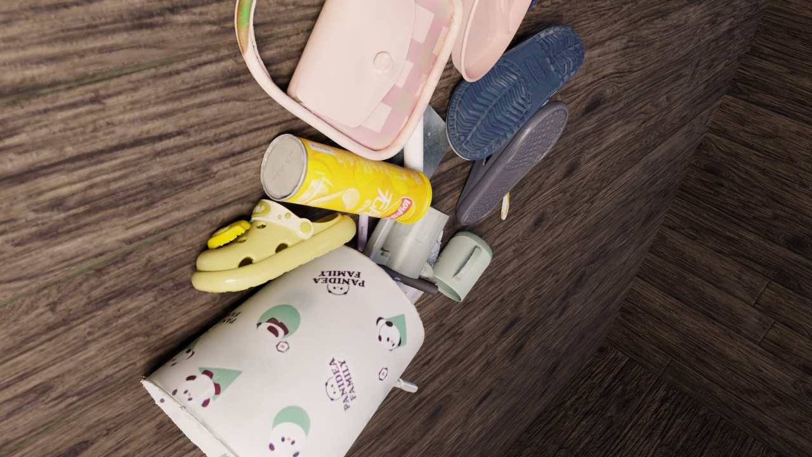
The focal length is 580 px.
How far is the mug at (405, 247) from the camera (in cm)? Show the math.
Edge pixels: (432, 207), (400, 273)
Actual size parallel to the image plane: about 10.4 cm
Apparent size = sqrt((432 - 400)^2 + (273 - 207)^2) = 73 px
Depth = focal length * actual size / apparent size = 580 * 10.4 / 73 = 82.6 cm
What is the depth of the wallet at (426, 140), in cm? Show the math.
Edge pixels: (431, 106), (389, 162)
Actual size parallel to the image plane: about 9.9 cm
Apparent size = sqrt((431 - 389)^2 + (162 - 106)^2) = 70 px
Depth = focal length * actual size / apparent size = 580 * 9.9 / 70 = 82.0 cm
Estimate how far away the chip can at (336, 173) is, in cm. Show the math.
Edge pixels: (262, 161), (429, 209)
Actual size parallel to the image plane: about 19.9 cm
Apparent size = sqrt((429 - 262)^2 + (209 - 161)^2) = 174 px
Depth = focal length * actual size / apparent size = 580 * 19.9 / 174 = 66.3 cm
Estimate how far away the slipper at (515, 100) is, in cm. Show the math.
Edge pixels: (448, 141), (576, 33)
Actual size parallel to the image plane: about 24.3 cm
Apparent size = sqrt((576 - 448)^2 + (141 - 33)^2) = 167 px
Depth = focal length * actual size / apparent size = 580 * 24.3 / 167 = 84.4 cm
